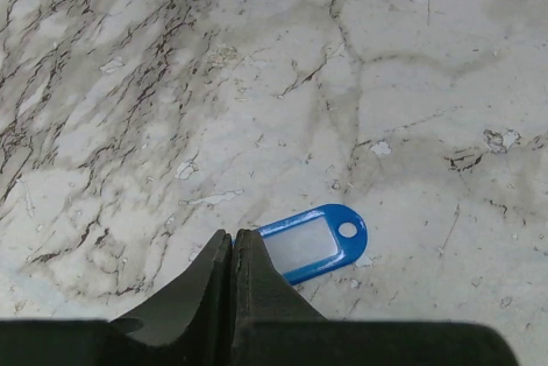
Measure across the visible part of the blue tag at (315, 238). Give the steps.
True size ≈ 2.2 cm
Edge pixels: (305, 211), (328, 271)
Size in the image = √((328 - 305)² + (271 - 211)²) = 64 px
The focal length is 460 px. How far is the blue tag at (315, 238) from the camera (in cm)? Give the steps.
Distance from the camera = focal length × true size / size in the image = 460 × 2.2 / 64 = 15.8 cm
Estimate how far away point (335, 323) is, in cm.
3.4
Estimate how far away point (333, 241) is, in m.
0.152
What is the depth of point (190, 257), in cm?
15.6
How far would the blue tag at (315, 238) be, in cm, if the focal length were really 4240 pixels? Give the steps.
Distance from the camera = focal length × true size / size in the image = 4240 × 2.2 / 64 = 145.8 cm
